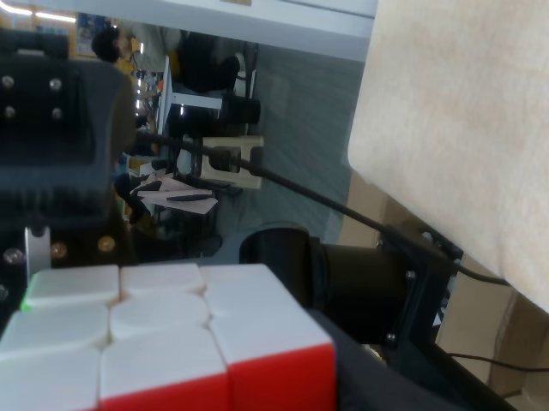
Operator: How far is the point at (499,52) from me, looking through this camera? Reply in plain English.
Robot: That's 48.6 centimeters.
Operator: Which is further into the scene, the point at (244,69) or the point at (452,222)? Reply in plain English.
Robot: Farther: the point at (244,69)
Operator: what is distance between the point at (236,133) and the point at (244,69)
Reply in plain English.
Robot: Roughly 42.9 centimeters in a straight line.
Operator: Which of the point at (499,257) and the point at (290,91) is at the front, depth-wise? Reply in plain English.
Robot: It looks like the point at (499,257) is nearer.
